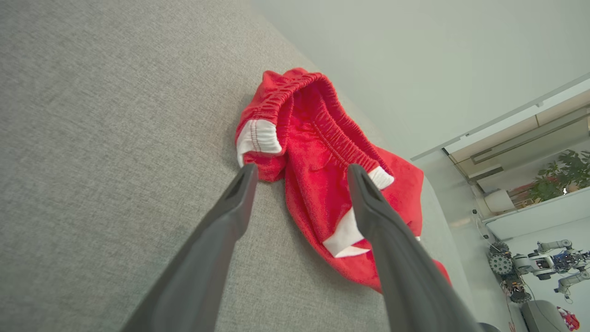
depth of the spot at pixel (48, 154) = 4.1 inches.
measured depth of the spot at pixel (139, 235) = 4.7 inches.
estimated depth of the spot at pixel (529, 219) = 101.6 inches.
